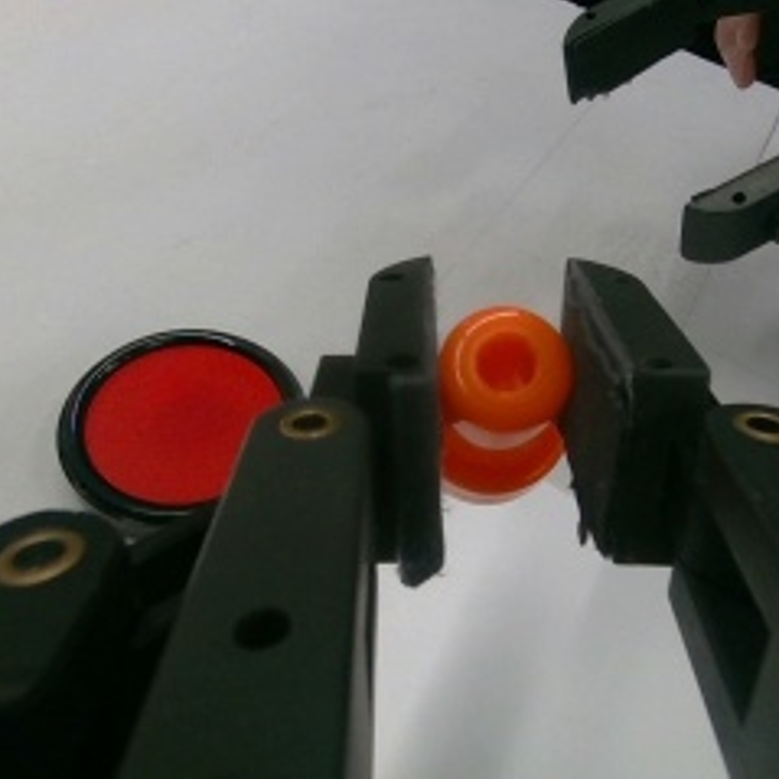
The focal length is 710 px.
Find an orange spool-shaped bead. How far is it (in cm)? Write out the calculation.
Location: (503, 353)
Edges: (506, 308), (506, 497)
Apparent size = 497 - 308 = 189 px
Real size: about 3.0 cm
Distance from the camera = focal length * real size / apparent size = 710 * 3.0 / 189 = 11.3 cm
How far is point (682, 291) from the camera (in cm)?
30.1
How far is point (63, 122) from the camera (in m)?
0.29
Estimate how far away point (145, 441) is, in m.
0.20
